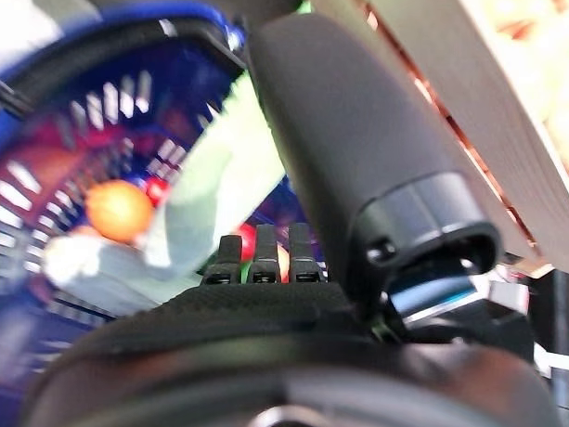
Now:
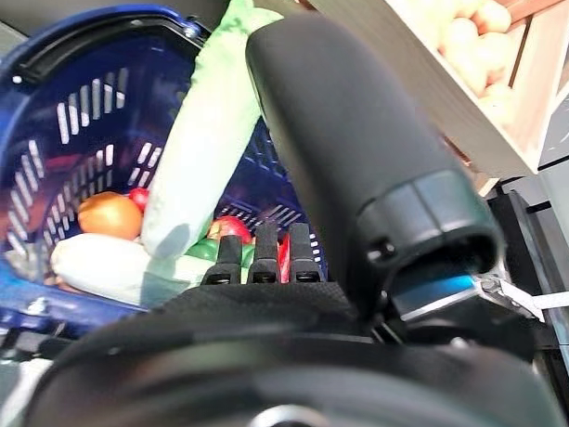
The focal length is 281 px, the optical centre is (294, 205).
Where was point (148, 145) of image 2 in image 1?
[172, 143]
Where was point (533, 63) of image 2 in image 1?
out of view
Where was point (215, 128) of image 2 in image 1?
[238, 169]
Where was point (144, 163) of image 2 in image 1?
[166, 159]
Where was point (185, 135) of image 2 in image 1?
[202, 168]
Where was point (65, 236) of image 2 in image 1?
[70, 224]
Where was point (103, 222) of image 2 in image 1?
[111, 215]
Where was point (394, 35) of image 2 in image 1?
[493, 101]
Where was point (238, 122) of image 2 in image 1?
[265, 167]
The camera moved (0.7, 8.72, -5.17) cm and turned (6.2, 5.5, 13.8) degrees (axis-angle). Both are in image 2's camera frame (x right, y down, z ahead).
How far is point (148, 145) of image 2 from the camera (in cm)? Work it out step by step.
Match in image 1: (172, 143)
Lens distortion: small
Without the rotation = (172, 143) rotated by (-6.2, -5.5, -13.8) degrees = (132, 207)
Parallax in y = 207 - 145 = 62 px
Pixels from centre = 207 - 205 = 2 px
Depth = (focal length × move down - pixels from centre × move ahead) / parallax = (281 × 8.72 - 2 × (-5.17)) / 62 = (2450.32 - (-10.34)) / 62 = 2460.66 / 62 = 39.7 cm
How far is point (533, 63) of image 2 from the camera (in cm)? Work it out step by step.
Match in image 1: out of view, so can't triangulate
Depth by eye ≈ 44.6 cm
